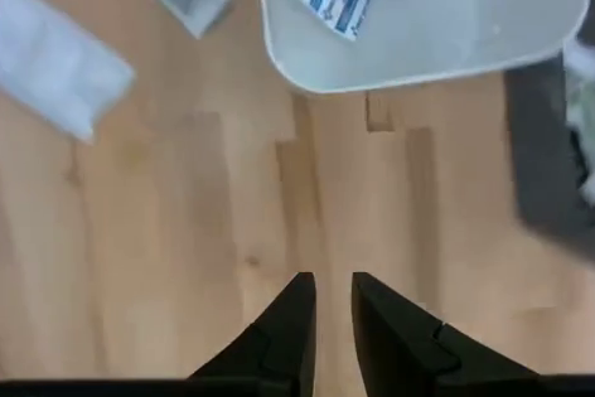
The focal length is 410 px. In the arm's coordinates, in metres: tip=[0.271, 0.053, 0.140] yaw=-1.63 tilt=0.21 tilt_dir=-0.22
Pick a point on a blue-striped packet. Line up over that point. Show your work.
Blue-striped packet: pixel (339, 19)
Where the gripper would land: (312, 217)
Offset right in the picture ≈ 0.014 m
Offset up in the picture ≈ 0.115 m
Picture right, in the arm's axes = (cos(yaw), sin(yaw)) = (cos(-1.63), sin(-1.63)) = (-0.059, -0.998)
Picture up, in the arm's axes = (-sin(yaw), cos(yaw)) = (0.998, -0.059)
Move = offset right × picture right + offset up × picture up = 0.014 × (-0.059, -0.998) + 0.115 × (0.998, -0.059) = (0.114, -0.021) m
Goal = tip + move = (0.271, 0.053) + (0.114, -0.021) = (0.385, 0.032) m
Distance to move = √(0.114² + (-0.021)²) = 0.116 m
Lined up already (within 0.02 m)? 0.116 ≥ 0.02, so no
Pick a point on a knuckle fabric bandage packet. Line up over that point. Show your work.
Knuckle fabric bandage packet: pixel (25, 48)
Where the gripper would land: (312, 217)
Offset right in the picture ≈ -0.163 m
Offset up in the picture ≈ 0.100 m
Picture right, in the arm's axes = (cos(yaw), sin(yaw)) = (cos(-1.63), sin(-1.63)) = (-0.059, -0.998)
Picture up, in the arm's axes = (-sin(yaw), cos(yaw)) = (0.998, -0.059)
Move = offset right × picture right + offset up × picture up = -0.163 × (-0.059, -0.998) + 0.100 × (0.998, -0.059) = (0.109, 0.157) m
Goal = tip + move = (0.271, 0.053) + (0.109, 0.157) = (0.380, 0.210) m
Distance to move = √(0.109² + 0.157²) = 0.191 m
Lined up already (within 0.02 m)? 0.191 ≥ 0.02, so no
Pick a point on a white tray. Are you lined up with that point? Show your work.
White tray: pixel (429, 39)
Where the gripper would land: (312, 217)
Offset right in the picture ≈ 0.069 m
Offset up in the picture ≈ 0.107 m
Picture right, in the arm's axes = (cos(yaw), sin(yaw)) = (cos(-1.63), sin(-1.63)) = (-0.059, -0.998)
Picture up, in the arm's axes = (-sin(yaw), cos(yaw)) = (0.998, -0.059)
Move = offset right × picture right + offset up × picture up = 0.069 × (-0.059, -0.998) + 0.107 × (0.998, -0.059) = (0.103, -0.075) m
Goal = tip + move = (0.271, 0.053) + (0.103, -0.075) = (0.374, -0.022) m
Distance to move = √(0.103² + (-0.075)²) = 0.127 m
Lined up (within 0.02 m)? 0.127 ≥ 0.02, so no
